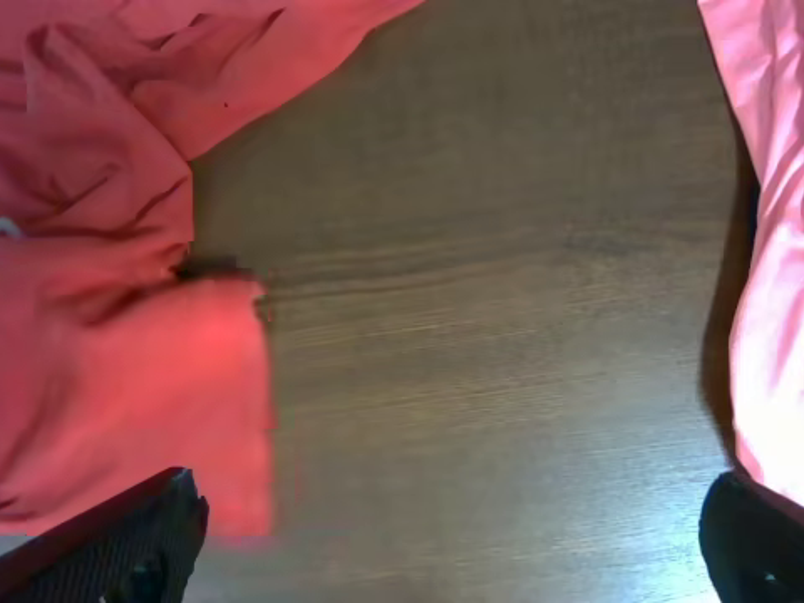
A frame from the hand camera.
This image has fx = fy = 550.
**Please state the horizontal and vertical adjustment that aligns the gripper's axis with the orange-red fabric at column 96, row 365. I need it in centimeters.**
Left 22.8 cm, down 11.1 cm

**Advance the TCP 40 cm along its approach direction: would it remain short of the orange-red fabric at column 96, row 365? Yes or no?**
No

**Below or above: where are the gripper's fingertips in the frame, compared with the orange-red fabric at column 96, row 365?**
Below

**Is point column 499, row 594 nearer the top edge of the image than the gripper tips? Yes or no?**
No

